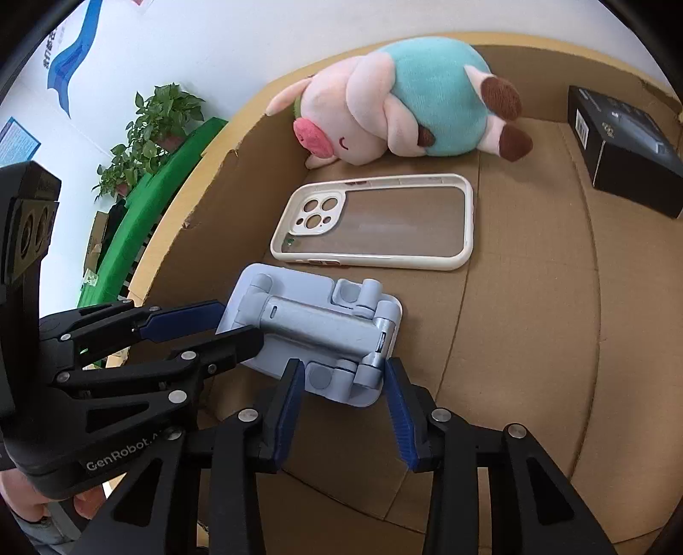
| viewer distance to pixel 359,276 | 6.3 inches |
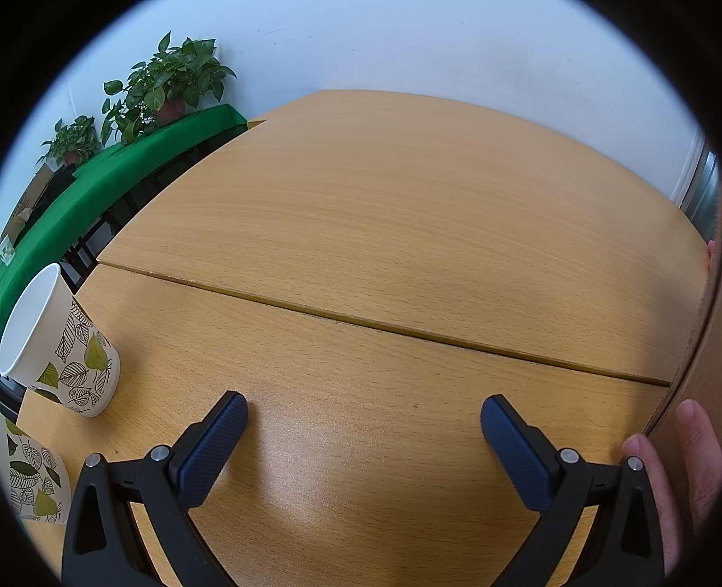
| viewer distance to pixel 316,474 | 4.4 inches |
